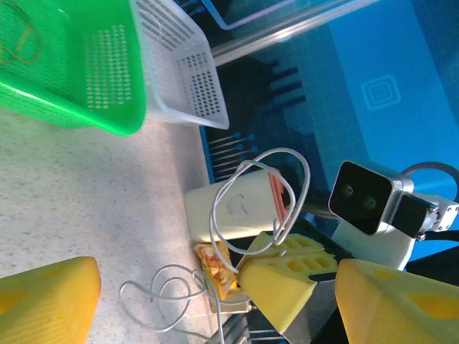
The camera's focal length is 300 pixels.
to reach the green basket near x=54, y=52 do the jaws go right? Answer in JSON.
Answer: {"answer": false}
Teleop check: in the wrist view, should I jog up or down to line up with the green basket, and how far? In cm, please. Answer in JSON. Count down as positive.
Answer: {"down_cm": -2.3}
